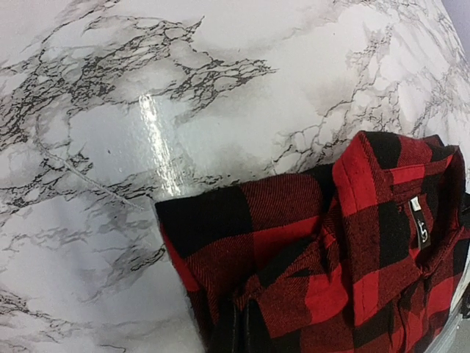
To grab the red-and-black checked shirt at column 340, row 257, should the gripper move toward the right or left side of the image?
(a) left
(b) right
(b) right
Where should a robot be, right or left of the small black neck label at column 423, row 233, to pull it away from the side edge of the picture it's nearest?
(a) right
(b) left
(b) left
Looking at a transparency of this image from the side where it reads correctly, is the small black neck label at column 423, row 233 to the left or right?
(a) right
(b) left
(a) right
